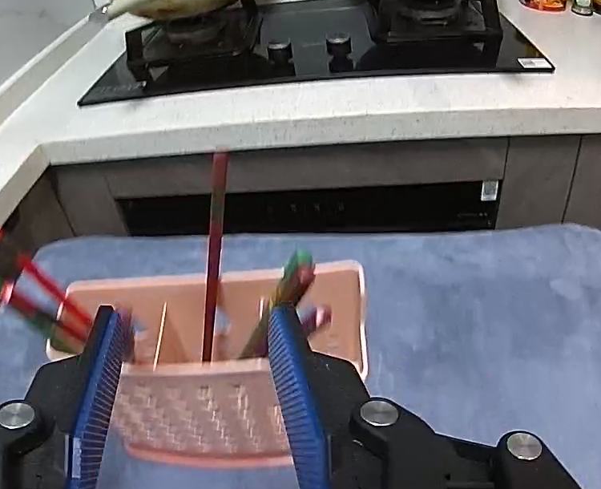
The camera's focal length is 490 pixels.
Operator: If I'm looking through this camera, how far away is pixel (590,405) (centimeters)?
Robot: 34.7
Operator: Which one's further back, pixel (453,266) or pixel (539,96)?
Robot: pixel (539,96)
Operator: Please give distance of pixel (262,452) from pixel (453,266). Report lengths in centimeters.
Robot: 25.6
